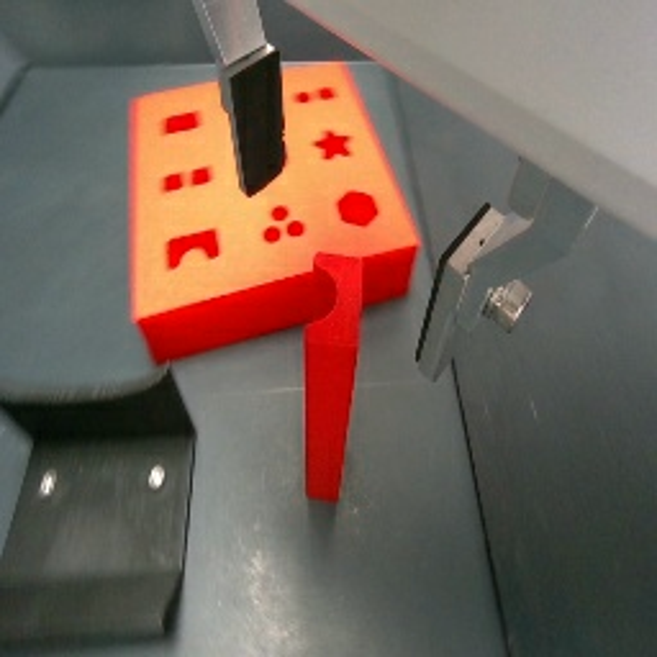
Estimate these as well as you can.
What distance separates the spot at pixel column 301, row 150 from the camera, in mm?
The spot at pixel column 301, row 150 is at a depth of 383 mm.
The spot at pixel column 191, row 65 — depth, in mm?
The distance between the lens and the spot at pixel column 191, row 65 is 541 mm.
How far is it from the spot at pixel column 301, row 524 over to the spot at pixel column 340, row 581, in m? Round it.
The straight-line distance between the spot at pixel column 301, row 524 and the spot at pixel column 340, row 581 is 0.04 m.
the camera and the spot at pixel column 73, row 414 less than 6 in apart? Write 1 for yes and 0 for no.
0
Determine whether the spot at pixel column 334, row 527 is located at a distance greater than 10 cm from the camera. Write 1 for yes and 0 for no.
1
